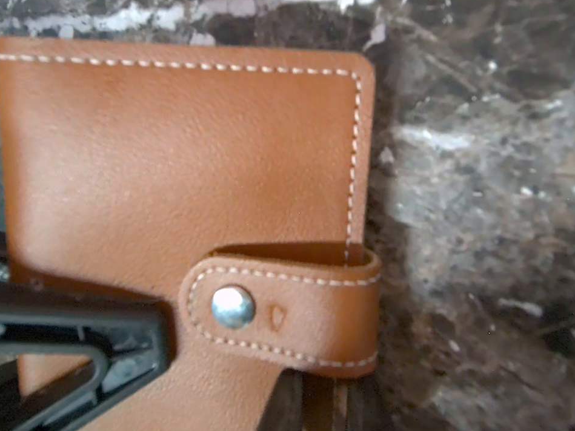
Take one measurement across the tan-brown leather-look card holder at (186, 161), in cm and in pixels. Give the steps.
Real span ~ 7.9 cm
Edge pixels: (13, 271), (379, 271)
Span in the image = 379 - 13 = 366 px
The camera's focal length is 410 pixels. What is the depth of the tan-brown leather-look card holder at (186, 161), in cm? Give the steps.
Depth = focal length * real span / span in the image = 410 * 7.9 / 366 = 8.8 cm
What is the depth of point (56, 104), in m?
0.081
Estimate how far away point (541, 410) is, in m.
0.083
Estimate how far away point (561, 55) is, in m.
0.081
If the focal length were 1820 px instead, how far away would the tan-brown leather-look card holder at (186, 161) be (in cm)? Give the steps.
Depth = focal length * real span / span in the image = 1820 * 7.9 / 366 = 39.3 cm
